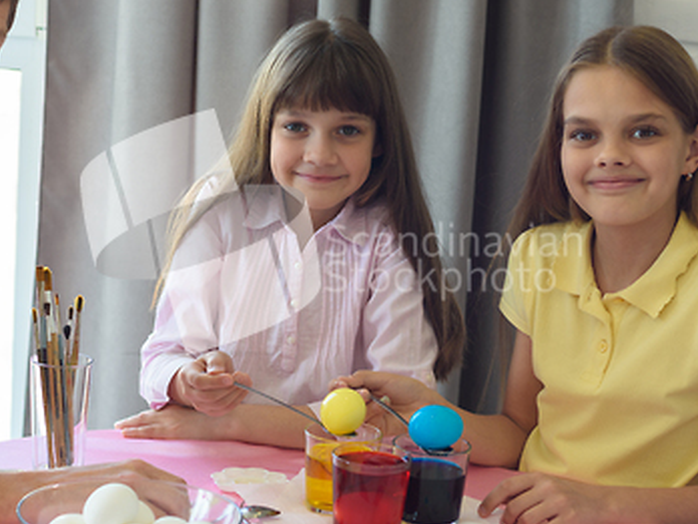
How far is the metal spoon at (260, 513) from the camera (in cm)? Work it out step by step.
Edges: (242, 517), (280, 510)
Physical size across the view: about 4.1 cm
Size in the image = sqrt((280 - 242)^2 + (517 - 510)^2) = 39 px
Focal length: about 870 px
Depth = focal length * physical size / size in the image = 870 * 4.1 / 39 = 91.5 cm
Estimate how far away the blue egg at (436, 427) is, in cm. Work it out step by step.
Edges: (407, 427), (463, 427)
Physical size across the view: about 6.4 cm
Size in the image = 463 - 407 = 56 px
Depth = focal length * physical size / size in the image = 870 * 6.4 / 56 = 99.4 cm
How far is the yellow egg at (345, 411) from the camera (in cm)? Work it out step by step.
Edges: (342, 388), (342, 435)
Physical size across the view: about 5.7 cm
Size in the image = 435 - 388 = 47 px
Depth = focal length * physical size / size in the image = 870 * 5.7 / 47 = 105.5 cm
